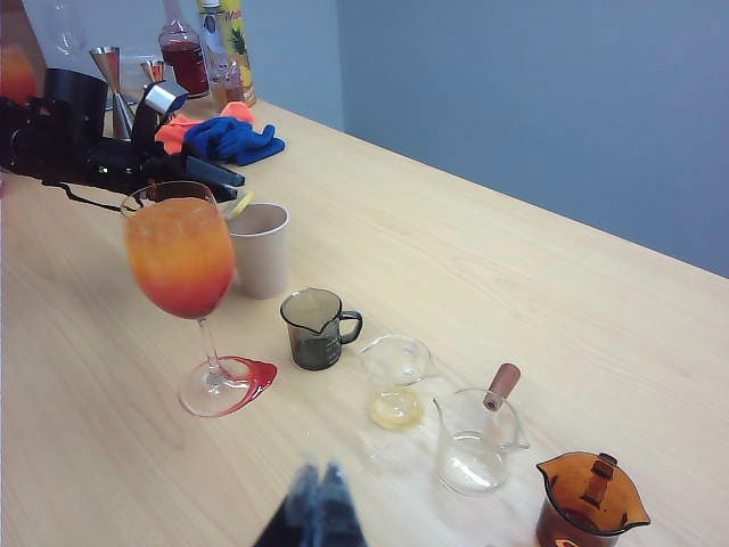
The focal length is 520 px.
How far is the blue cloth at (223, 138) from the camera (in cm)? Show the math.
Real span ≈ 16.8 cm
Endpoints: (186, 132), (282, 148)
Span in the image = sqrt((282 - 186)^2 + (148 - 132)^2) = 97 px
Distance from the camera = focal length * real span / span in the image = 520 * 16.8 / 97 = 90.1 cm
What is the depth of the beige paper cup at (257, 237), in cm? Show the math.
Real span ≈ 11.0 cm
Endpoints: (257, 203), (257, 298)
Span in the image = 298 - 203 = 95 px
Distance from the camera = focal length * real span / span in the image = 520 * 11.0 / 95 = 60.2 cm
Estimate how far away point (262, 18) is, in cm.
205.4
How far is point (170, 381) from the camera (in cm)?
50.8
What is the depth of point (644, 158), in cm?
153.6
